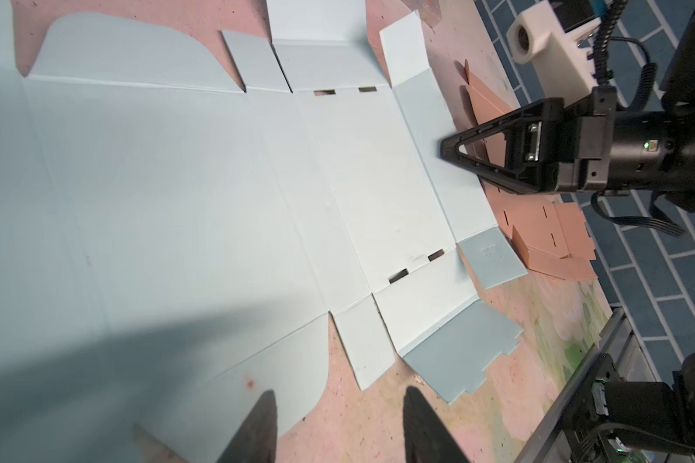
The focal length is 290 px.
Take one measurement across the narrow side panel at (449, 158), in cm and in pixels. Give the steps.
Physical size ≈ 23.1 cm
Edges: (393, 24), (502, 283)
Size in pixels = √((502 − 393)² + (283 − 24)²) = 281 px
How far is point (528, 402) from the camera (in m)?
0.280
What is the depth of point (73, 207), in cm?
12.5
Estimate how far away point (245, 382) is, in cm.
14.1
